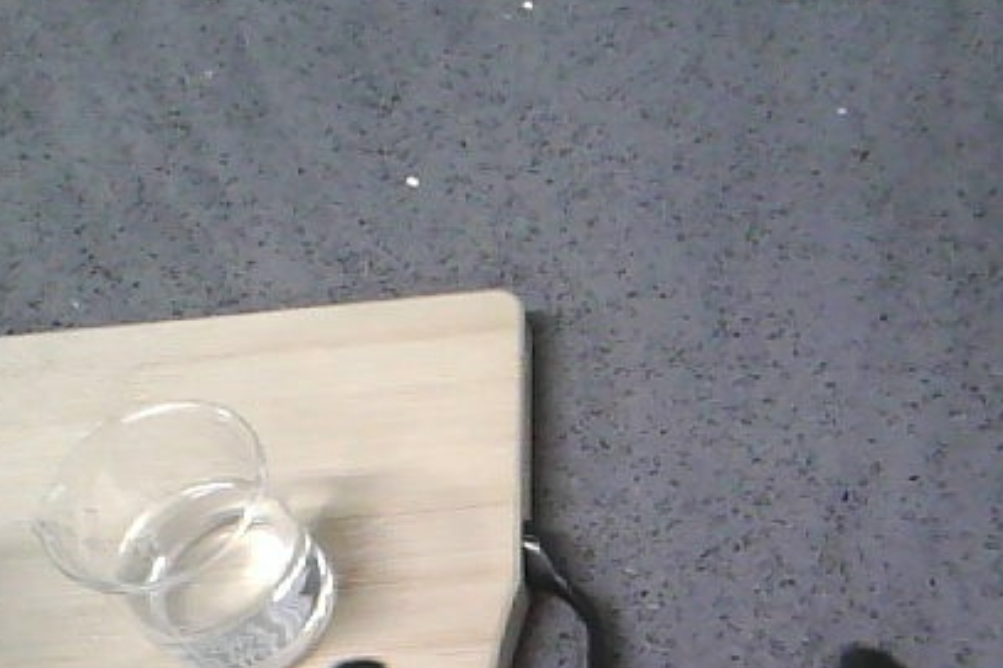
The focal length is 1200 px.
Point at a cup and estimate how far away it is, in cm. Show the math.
Location: (250, 610)
Edge pixels: (138, 615), (263, 456)
Size in the image = √((263 − 138)² + (615 − 456)²) = 202 px
Actual size ≈ 4.4 cm
Distance = focal length × actual size / size in the image = 1200 × 4.4 / 202 = 26.1 cm
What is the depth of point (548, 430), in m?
0.363
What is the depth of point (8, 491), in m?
0.348
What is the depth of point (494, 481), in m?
0.332
